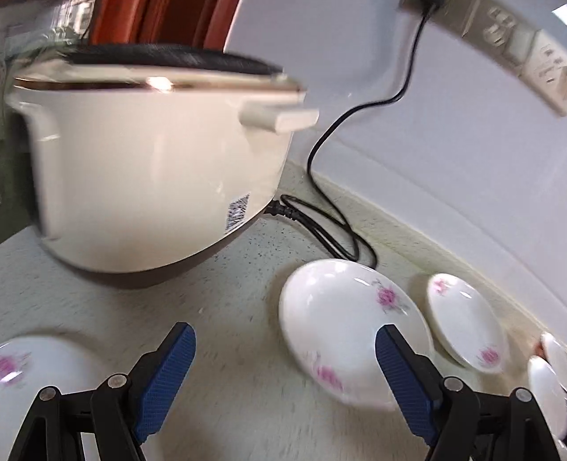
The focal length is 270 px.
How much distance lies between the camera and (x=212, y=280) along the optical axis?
0.24 meters

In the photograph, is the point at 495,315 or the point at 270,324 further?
the point at 495,315

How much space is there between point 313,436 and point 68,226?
8.26 inches

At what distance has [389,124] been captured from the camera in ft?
1.00

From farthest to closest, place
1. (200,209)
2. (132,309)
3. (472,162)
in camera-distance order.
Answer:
(472,162) > (132,309) > (200,209)

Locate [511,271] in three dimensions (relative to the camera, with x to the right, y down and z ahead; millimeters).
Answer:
(337, 53, 295)

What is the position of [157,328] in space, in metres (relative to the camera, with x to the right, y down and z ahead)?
(-0.098, 0.075, 0.186)

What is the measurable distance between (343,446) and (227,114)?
23.5cm

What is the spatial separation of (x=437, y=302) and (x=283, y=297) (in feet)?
0.74

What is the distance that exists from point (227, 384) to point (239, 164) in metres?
0.15

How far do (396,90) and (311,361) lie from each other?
31.1 centimetres

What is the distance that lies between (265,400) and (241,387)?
2.0 centimetres

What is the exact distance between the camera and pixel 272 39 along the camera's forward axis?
31.3 centimetres

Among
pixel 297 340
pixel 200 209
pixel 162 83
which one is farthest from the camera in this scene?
pixel 297 340

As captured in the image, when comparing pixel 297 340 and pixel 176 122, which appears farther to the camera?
pixel 297 340

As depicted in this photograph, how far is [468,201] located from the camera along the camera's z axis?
0.29 meters

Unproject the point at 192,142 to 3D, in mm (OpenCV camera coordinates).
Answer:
(-47, -47, 132)

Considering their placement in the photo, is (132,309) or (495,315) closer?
(132,309)

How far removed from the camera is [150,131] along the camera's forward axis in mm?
112

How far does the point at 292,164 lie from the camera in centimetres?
38.0

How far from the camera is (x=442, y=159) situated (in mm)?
292

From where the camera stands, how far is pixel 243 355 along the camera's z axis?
0.634ft

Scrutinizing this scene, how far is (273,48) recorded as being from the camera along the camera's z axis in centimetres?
31.9
